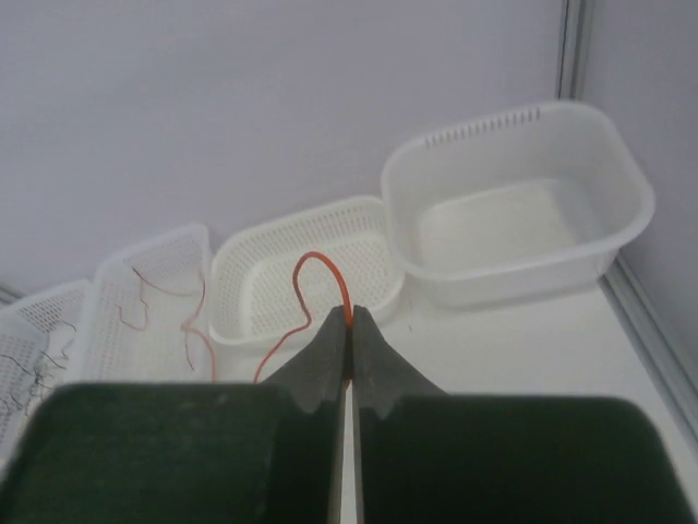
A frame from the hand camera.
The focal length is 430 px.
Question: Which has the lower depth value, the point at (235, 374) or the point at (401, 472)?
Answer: point at (401, 472)

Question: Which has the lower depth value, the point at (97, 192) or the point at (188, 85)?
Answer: point at (188, 85)

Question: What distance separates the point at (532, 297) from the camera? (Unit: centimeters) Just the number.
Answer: 65.9

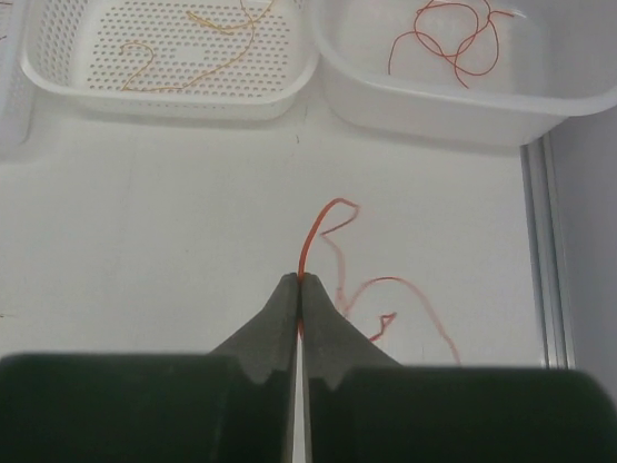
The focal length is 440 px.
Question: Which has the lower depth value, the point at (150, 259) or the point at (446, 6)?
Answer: point at (150, 259)

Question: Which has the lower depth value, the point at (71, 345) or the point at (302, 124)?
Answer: point at (71, 345)

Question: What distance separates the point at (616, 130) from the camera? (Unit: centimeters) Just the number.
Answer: 48.7

